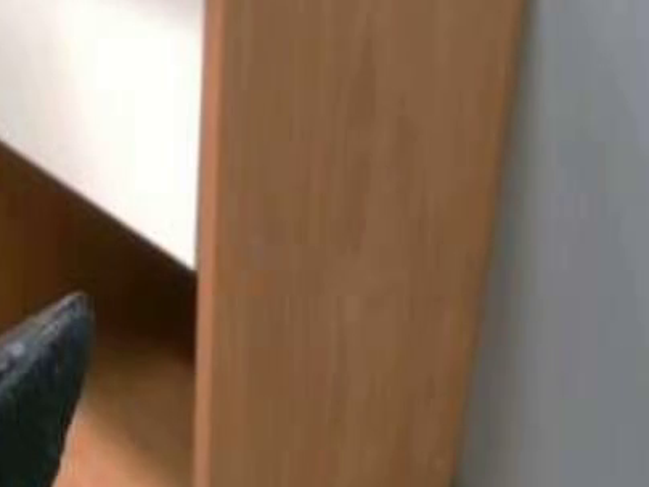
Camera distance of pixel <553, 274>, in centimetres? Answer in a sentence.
From where the picture was taken, pixel <553, 274> is about 62.7 cm away.

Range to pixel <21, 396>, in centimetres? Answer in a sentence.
Measured from the camera, pixel <21, 396> is 9.9 cm away.

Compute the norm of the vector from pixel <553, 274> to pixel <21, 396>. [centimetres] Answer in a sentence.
distance from pixel <553, 274> to pixel <21, 396> is roughly 57.4 cm

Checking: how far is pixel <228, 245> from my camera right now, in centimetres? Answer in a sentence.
From the viewpoint of this photo, pixel <228, 245> is 39.4 cm away.

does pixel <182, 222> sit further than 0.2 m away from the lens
Yes.

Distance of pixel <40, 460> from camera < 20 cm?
Yes.

